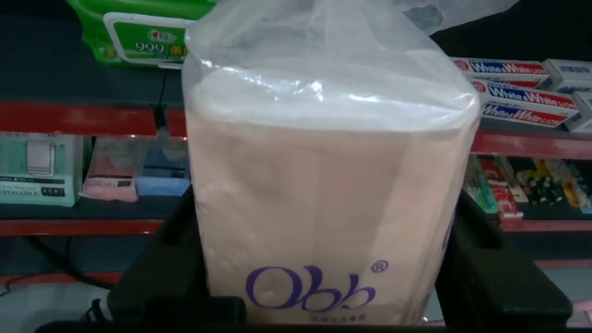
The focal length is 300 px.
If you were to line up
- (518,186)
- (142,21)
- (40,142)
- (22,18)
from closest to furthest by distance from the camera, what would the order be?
(142,21) < (22,18) < (40,142) < (518,186)

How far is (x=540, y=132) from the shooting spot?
1.545 ft

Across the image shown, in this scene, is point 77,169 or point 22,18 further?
point 77,169

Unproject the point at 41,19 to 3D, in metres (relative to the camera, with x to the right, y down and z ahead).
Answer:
(-0.344, -0.209, 0.413)

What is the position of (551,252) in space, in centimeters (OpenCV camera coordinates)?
(110.0, 34.3, 126.6)

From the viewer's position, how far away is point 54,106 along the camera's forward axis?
0.356m

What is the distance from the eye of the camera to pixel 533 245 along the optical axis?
1.260m

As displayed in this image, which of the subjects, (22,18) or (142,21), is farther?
(22,18)

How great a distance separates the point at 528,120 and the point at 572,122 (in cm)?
7.5

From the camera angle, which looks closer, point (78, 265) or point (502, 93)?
point (502, 93)

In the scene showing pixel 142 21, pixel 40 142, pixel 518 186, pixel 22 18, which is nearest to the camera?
pixel 142 21

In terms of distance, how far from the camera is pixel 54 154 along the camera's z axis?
0.671 m

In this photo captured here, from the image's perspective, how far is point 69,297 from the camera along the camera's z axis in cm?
100.7

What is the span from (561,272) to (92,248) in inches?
75.11

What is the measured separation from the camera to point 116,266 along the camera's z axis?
3.315ft

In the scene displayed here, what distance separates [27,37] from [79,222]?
44.6cm

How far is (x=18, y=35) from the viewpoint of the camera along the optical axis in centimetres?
39.3

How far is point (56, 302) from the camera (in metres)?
0.996

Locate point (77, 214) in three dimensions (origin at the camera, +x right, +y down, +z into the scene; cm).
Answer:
(-49.6, 10.0, 69.8)

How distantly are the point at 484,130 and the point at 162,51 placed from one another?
464 mm

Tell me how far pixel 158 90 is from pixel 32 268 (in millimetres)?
965

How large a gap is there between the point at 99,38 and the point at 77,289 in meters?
0.997

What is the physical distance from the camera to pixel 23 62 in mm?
373
